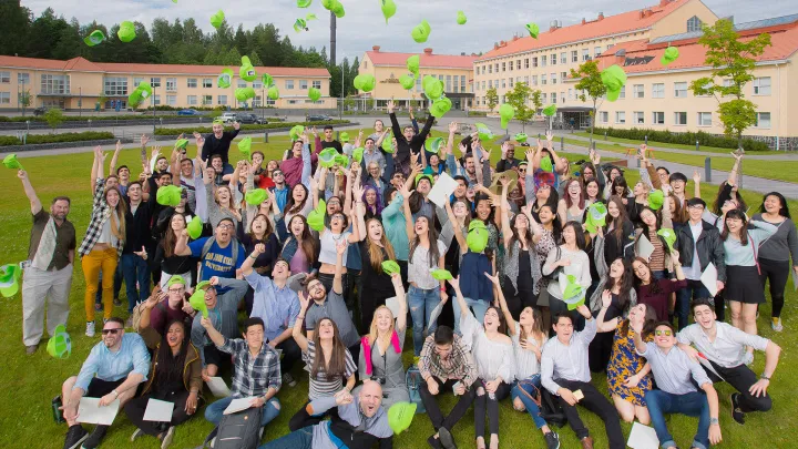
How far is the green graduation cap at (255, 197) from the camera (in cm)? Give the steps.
Endpoints: (244, 197), (268, 197)
Actual span ≈ 32.7 cm
Apparent span = 268 − 244 = 24 px
Focal length ≈ 500 px
Depth = focal length × actual span / apparent span = 500 × 32.7 / 24 = 681.3 cm
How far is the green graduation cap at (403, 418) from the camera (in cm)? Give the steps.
Endpoints: (399, 401), (399, 434)
Actual span ≈ 28.2 cm
Apparent span = 434 − 401 = 33 px
Depth = focal length × actual span / apparent span = 500 × 28.2 / 33 = 427.3 cm
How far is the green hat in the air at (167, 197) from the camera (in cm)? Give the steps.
Endpoints: (156, 195), (181, 195)
Actual span ≈ 33.1 cm
Apparent span = 181 − 156 = 25 px
Depth = focal length × actual span / apparent span = 500 × 33.1 / 25 = 662.0 cm
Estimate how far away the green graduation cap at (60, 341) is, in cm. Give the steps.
Endpoints: (60, 324), (60, 358)
Actual span ≈ 34.4 cm
Apparent span = 358 − 324 = 34 px
Depth = focal length × actual span / apparent span = 500 × 34.4 / 34 = 505.9 cm
